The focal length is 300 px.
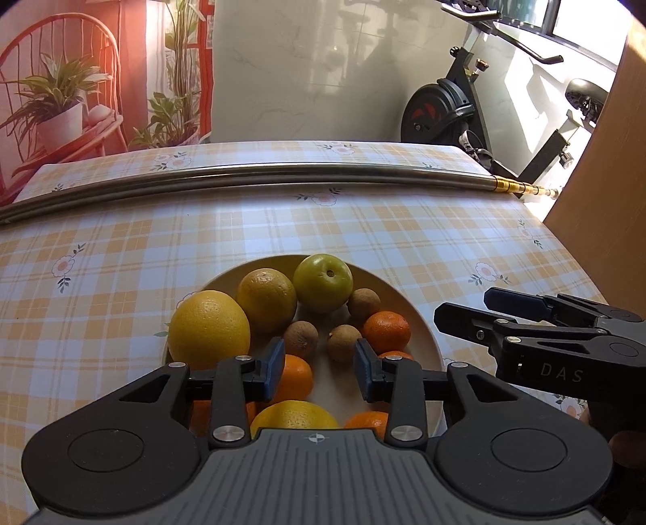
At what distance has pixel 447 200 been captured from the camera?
1.363ft

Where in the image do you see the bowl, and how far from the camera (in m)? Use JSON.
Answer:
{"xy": [418, 341], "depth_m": 0.223}

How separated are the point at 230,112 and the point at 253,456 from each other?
145.3cm

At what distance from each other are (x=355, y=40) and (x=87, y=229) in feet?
4.600

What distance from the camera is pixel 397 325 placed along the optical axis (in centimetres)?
21.4

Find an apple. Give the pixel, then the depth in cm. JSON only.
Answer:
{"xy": [322, 282], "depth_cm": 22.1}

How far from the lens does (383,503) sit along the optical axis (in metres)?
0.040

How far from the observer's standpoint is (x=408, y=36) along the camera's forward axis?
1.111m

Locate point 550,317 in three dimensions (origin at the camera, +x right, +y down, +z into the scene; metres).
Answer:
(0.167, 0.032, 0.166)

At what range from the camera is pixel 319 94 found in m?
1.286

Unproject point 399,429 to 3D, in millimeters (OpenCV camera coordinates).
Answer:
(19, 37, 62)

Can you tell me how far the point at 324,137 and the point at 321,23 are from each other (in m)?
0.618

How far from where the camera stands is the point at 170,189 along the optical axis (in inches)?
12.98

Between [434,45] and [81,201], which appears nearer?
[81,201]

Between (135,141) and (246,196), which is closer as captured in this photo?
(246,196)

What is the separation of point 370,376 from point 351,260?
0.207 m

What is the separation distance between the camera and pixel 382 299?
24.5 centimetres

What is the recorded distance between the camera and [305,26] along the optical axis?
3.297 ft

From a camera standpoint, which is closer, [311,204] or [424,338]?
[424,338]
